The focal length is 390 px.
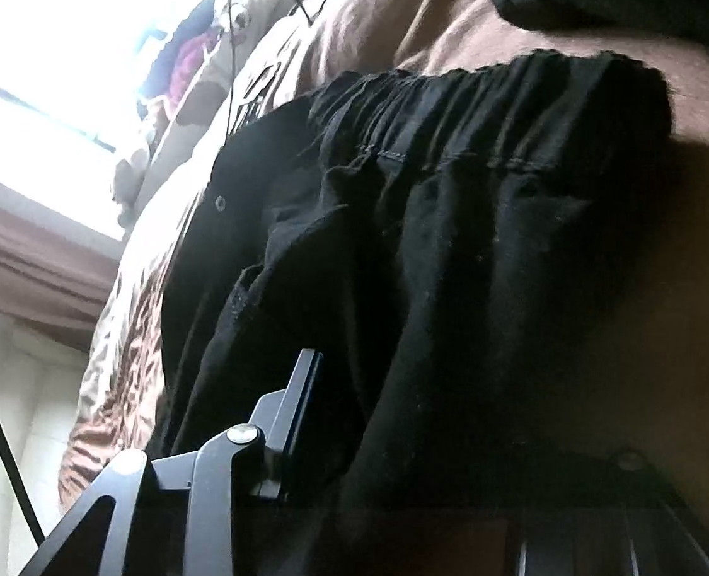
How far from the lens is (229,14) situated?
1.10 m

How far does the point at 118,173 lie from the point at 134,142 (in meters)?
0.14

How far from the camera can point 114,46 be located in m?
1.59

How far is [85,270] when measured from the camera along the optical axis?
1.25 m

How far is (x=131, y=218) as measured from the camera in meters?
1.30

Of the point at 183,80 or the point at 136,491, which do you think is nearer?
the point at 136,491

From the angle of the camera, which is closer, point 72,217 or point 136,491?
point 136,491

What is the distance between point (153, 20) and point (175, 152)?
1078mm

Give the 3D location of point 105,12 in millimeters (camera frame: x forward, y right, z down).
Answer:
(1468, -1366, -1425)

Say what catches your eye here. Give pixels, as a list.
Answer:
- gathered elastic waistband [483, 103]

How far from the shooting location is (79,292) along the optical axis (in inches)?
49.74

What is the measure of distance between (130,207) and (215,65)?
1.910 feet

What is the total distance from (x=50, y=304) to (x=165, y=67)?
3.387 ft

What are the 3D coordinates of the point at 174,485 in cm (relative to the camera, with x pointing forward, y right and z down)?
(6.7, -3.5, 3.9)

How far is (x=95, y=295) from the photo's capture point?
1287 millimetres

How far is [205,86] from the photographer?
3.866 feet

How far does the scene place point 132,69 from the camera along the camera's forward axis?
1.69 metres
